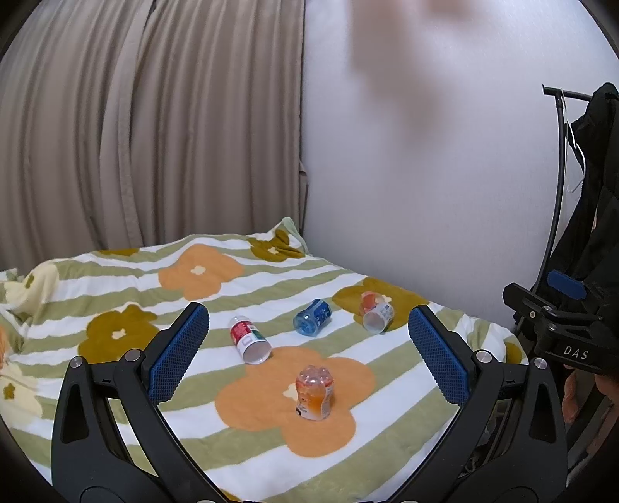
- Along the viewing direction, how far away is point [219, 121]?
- Roughly 1.043m
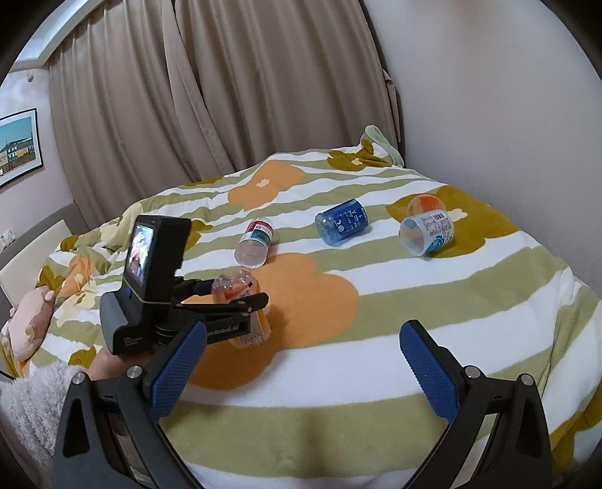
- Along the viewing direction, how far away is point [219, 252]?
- Roughly 0.490m
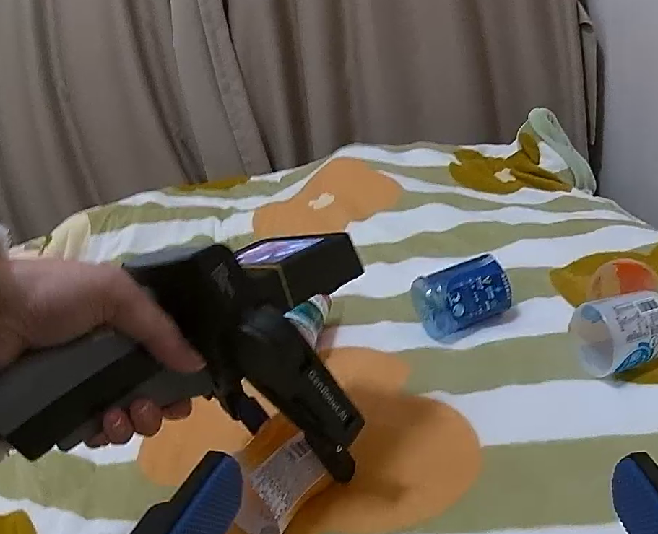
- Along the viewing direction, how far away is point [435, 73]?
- Roughly 1.069m
